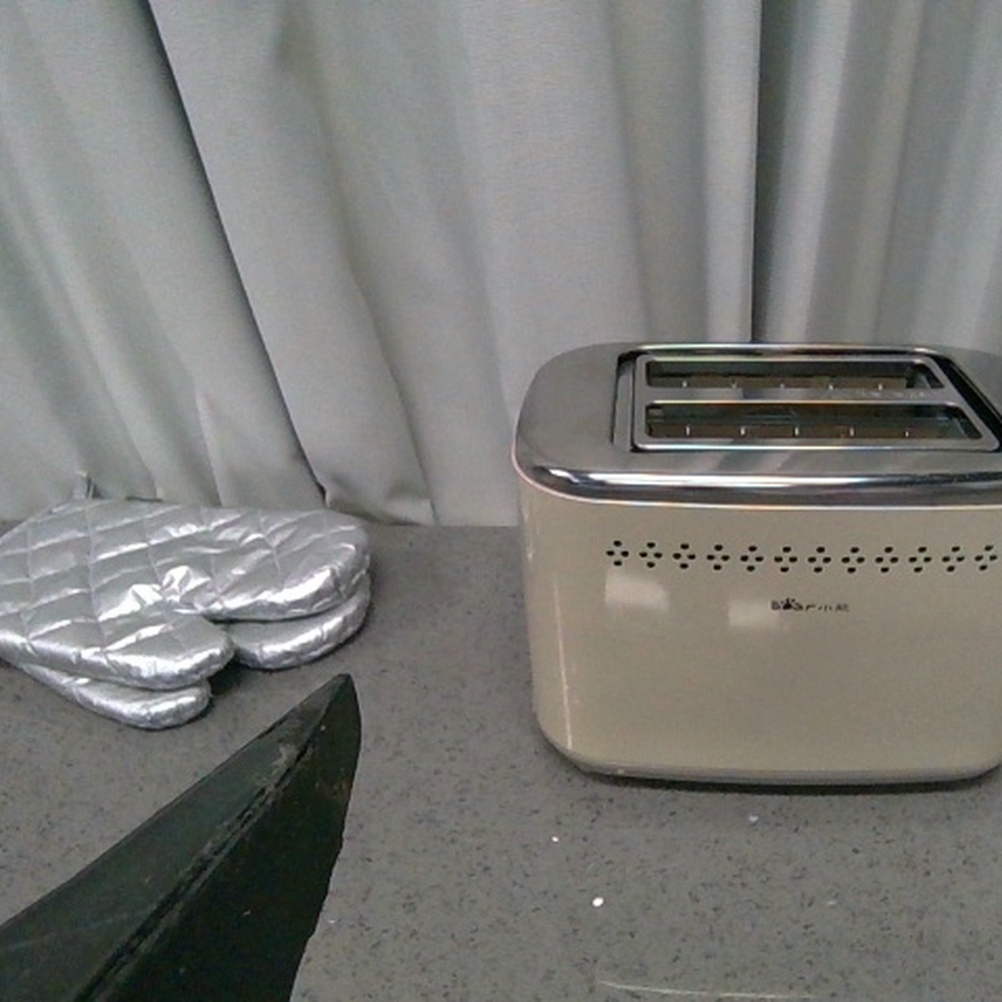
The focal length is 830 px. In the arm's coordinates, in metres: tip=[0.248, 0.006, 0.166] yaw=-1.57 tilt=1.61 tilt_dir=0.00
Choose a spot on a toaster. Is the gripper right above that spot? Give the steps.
Toaster: pixel (810, 604)
Going straight down, the gripper lands: below the picture
Gap right in the picture ≈ 0.068 m
Gap up in the picture ≈ 0.208 m
Picture right, in the arm's axes = (cos(yaw), sin(yaw)) = (cos(-1.57), sin(-1.57)) = (0.001, -1.000)
Picture up, in the arm's axes = (-sin(yaw), cos(yaw)) = (1.000, 0.001)
Move = gap right × picture right + gap up × picture up = 0.068 × (0.001, -1.000) + 0.208 × (1.000, 0.001) = (0.208, -0.068) m
New position = tip + move = (0.248, 0.006) + (0.208, -0.068) = (0.456, -0.062) m
Distance to move = √(0.208² + (-0.068)²) = 0.219 m
Lined up (within 0.02 m)? 0.219 ≥ 0.02, so no
